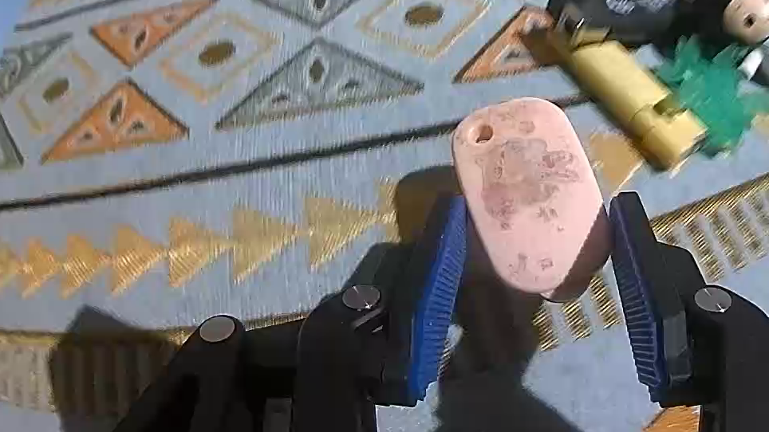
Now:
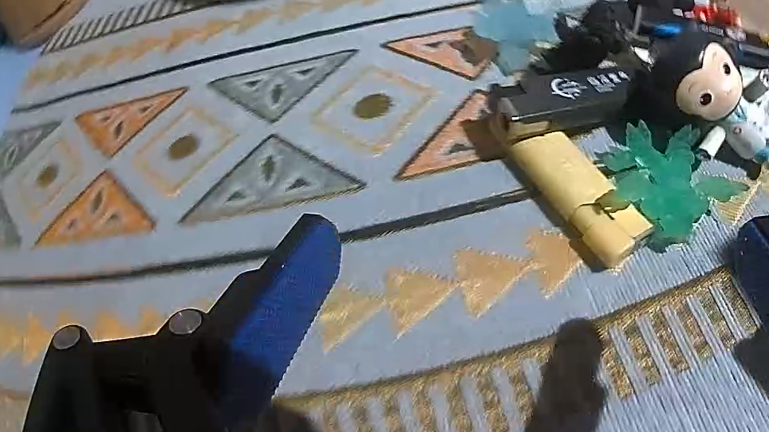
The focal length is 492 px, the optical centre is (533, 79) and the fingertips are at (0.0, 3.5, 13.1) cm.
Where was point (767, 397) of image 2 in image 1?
out of view
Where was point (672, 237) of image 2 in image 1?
[720, 144]
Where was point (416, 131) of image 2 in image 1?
[470, 39]
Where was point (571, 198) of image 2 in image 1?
[631, 102]
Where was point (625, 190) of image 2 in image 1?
[680, 97]
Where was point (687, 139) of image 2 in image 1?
[730, 57]
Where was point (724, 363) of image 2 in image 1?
out of view
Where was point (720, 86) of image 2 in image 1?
[761, 11]
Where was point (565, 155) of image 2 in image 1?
[622, 64]
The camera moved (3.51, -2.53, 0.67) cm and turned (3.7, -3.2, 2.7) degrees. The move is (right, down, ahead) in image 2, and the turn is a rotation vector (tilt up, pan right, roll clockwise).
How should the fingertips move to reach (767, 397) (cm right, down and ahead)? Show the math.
In image 1: out of view, so can't triangulate
Estimated depth ~ 12.9 cm
Right of the camera ~ 8.1 cm
Down from the camera ~ 11.0 cm
Offset = (right, down, depth) - fingertips = (8.1, 11.0, 12.9) - (0.0, 3.5, 13.1) = (8.1, 7.5, -0.2) cm
Is that point where the fingertips would close? no
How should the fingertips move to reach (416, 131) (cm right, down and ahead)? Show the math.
In image 1: (470, 39)
Lens distortion: small
Without the rotation = (470, 39) rotated by (-3.7, 3.2, -2.7) degrees = (497, 73)
Parallax in x = 497 - 416 = 81 px
Pixels from centre = 497 - 533 = -36 px
Depth = (focal length * move right - pixels from centre * move ahead) / parallax = (492 * 3.51 - (-36) * 0.67) / 81 = (1726.92 - (-24.12)) / 81 = 1751.04 / 81 = 21.6 cm
Right of the camera ~ -5.3 cm
Down from the camera ~ 2.3 cm
Offset = (right, down, depth) - fingertips = (-5.3, 2.3, 21.6) - (0.0, 3.5, 13.1) = (-5.3, -1.2, 8.5) cm
Is that point where the fingertips would close? no
